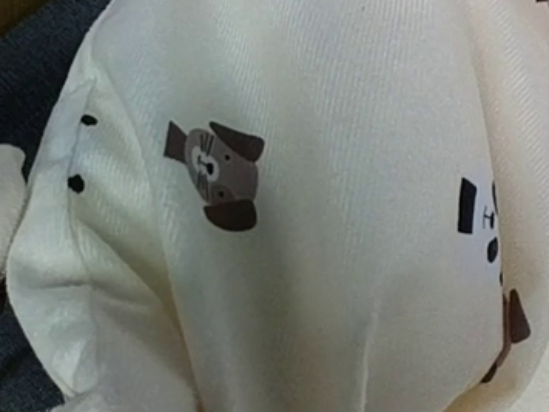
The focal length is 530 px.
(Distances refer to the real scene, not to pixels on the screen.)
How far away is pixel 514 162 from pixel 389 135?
0.060 metres

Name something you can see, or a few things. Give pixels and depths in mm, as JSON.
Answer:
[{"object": "cushion", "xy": [363, 178], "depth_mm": 116}]

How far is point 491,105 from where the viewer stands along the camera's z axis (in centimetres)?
15.3

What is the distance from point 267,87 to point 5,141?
18.6 centimetres

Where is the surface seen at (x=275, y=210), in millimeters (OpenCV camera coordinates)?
(0, 1, 118)

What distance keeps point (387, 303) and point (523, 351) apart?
7.2 centimetres

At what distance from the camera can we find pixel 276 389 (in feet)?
0.339

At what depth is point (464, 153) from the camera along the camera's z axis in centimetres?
12.5

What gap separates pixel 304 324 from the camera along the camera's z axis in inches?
4.26

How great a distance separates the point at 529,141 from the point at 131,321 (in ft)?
0.433

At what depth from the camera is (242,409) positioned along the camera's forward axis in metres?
0.097

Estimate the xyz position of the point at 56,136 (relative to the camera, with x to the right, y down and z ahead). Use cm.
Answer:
(-5.4, -1.8, 12.4)

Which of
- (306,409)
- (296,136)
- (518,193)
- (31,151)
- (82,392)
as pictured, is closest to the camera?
(82,392)

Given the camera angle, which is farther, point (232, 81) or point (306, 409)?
point (232, 81)

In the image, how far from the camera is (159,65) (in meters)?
0.132

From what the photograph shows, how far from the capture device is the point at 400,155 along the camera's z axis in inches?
4.65

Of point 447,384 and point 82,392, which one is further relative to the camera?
point 447,384

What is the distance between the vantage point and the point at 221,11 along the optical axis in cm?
13.7
